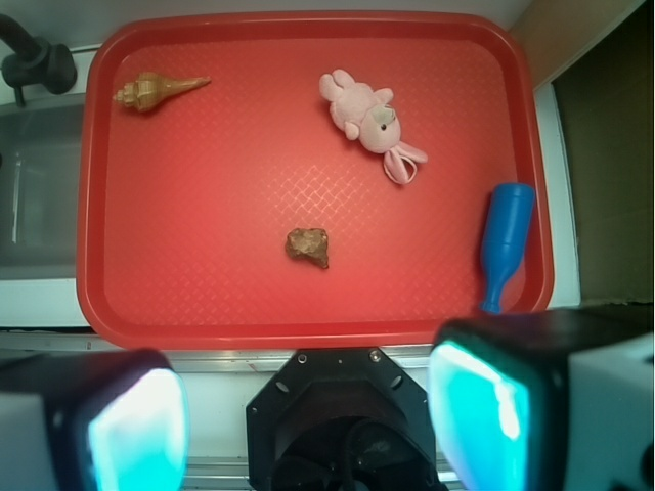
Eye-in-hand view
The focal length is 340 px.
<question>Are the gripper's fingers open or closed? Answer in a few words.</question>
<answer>open, spread apart</answer>
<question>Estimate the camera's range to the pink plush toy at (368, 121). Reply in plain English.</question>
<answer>I'd estimate 0.284 meters.</answer>
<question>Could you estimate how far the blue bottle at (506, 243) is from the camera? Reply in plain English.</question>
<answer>It's about 0.276 meters away.</answer>
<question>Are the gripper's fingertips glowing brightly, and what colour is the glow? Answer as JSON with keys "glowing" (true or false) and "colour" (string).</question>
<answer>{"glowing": true, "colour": "cyan"}</answer>
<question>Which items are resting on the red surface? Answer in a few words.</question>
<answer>spiral shell, pink plush bunny, brown rock-like lump, blue bottle-shaped object</answer>
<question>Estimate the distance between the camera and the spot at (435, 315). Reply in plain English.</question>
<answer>Estimated at 0.297 meters.</answer>
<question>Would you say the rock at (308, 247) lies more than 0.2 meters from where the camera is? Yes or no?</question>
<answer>yes</answer>
